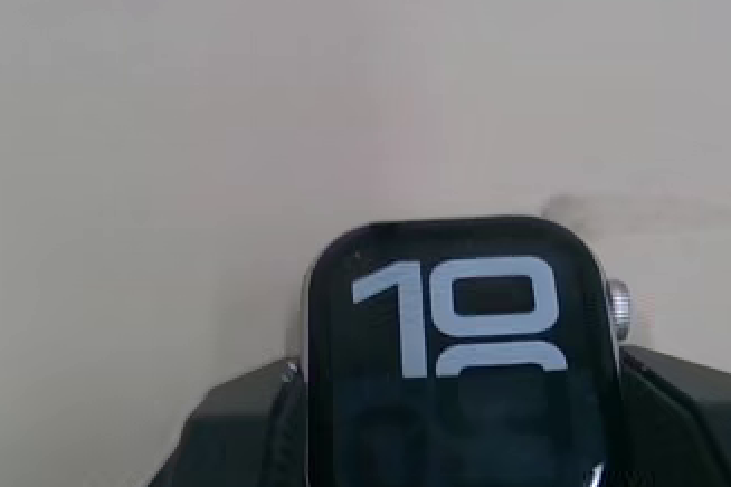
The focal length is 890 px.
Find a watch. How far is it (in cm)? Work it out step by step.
Pixel: (463, 387)
Endpoints: (310, 401), (618, 389)
Apparent size = √((618 − 310)² + (401 − 389)²) = 308 px
True size ≈ 3.3 cm
Depth = focal length × true size / apparent size = 890 × 3.3 / 308 = 9.5 cm
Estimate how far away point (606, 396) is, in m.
0.094
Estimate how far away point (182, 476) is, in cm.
7.1
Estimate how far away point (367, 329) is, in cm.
9.9
